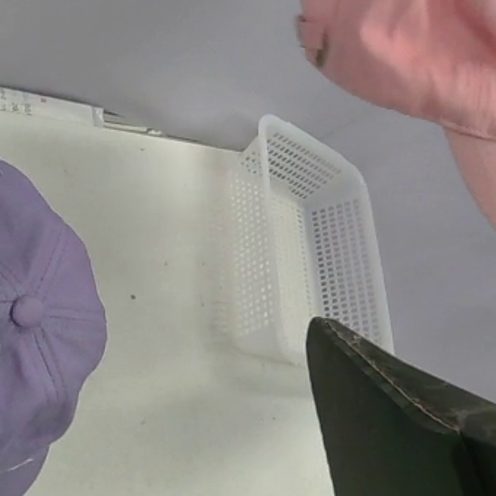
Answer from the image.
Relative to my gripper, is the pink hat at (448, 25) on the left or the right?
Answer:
Right, as far as I can tell.
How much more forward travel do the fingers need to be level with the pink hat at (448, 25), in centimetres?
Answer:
Still 25.6 cm.
